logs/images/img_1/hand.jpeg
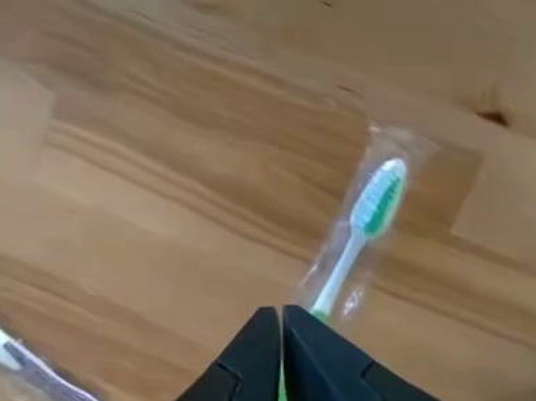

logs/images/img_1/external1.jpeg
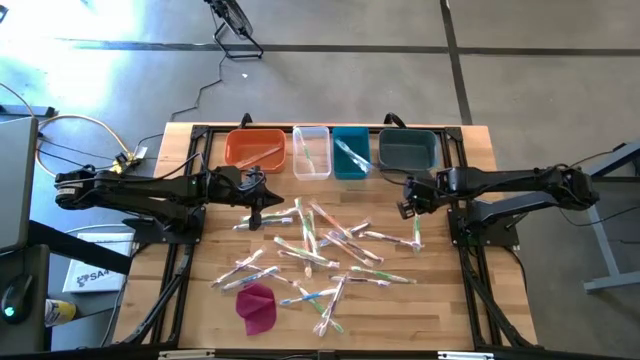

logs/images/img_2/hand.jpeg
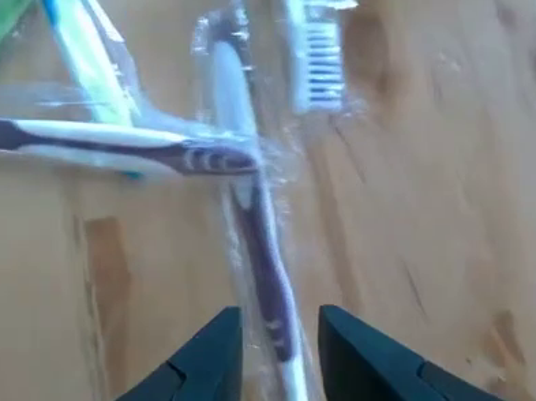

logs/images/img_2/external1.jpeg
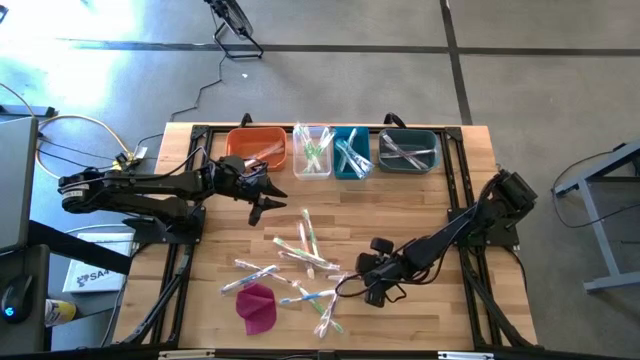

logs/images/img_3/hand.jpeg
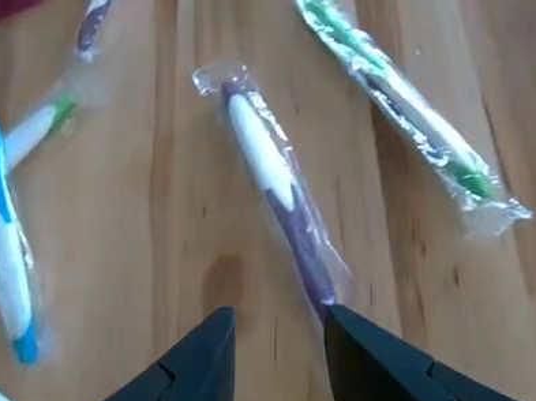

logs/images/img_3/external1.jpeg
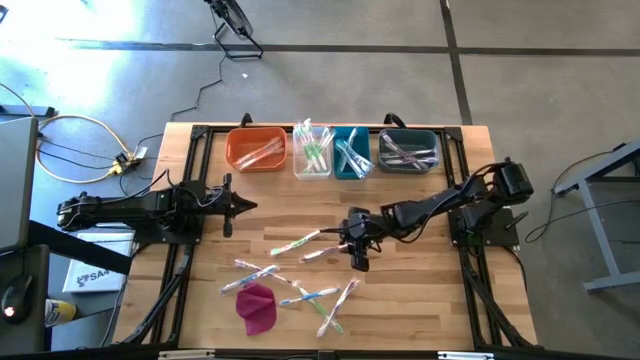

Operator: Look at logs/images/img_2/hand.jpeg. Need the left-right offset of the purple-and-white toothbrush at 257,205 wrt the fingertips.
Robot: left: 7 mm
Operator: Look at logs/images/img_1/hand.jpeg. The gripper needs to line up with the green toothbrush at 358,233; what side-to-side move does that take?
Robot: right: 34 mm
